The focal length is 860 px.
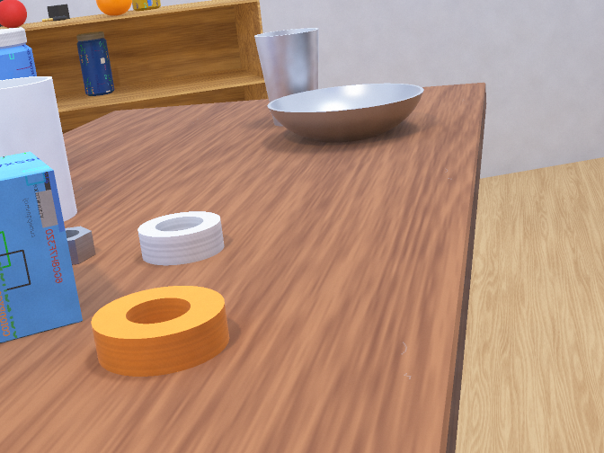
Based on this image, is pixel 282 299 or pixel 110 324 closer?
pixel 110 324

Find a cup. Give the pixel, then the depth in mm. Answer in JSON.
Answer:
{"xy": [288, 62], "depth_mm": 934}

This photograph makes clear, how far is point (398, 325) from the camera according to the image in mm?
420

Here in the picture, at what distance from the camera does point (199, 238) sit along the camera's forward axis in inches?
21.38

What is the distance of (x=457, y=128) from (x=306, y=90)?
7.35 inches

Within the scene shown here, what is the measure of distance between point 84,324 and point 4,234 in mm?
66

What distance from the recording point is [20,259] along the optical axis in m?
0.444

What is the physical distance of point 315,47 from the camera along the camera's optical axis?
94.6 centimetres

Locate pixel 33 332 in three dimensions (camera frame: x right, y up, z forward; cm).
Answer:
(-14.3, -5.6, 45.6)

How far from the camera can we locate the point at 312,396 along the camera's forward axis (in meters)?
0.361

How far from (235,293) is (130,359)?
103 mm

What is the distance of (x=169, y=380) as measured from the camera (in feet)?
1.274

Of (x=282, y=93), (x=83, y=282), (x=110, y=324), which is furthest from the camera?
(x=282, y=93)

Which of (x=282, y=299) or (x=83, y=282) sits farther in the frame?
(x=83, y=282)

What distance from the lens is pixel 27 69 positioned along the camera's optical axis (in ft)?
2.574

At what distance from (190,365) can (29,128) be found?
12.52 inches

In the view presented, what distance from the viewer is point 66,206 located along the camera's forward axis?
2.216 ft

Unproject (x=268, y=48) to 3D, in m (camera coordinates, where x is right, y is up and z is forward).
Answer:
(-0.037, 0.193, 0.935)

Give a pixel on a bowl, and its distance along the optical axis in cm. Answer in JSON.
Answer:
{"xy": [346, 119], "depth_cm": 80.4}
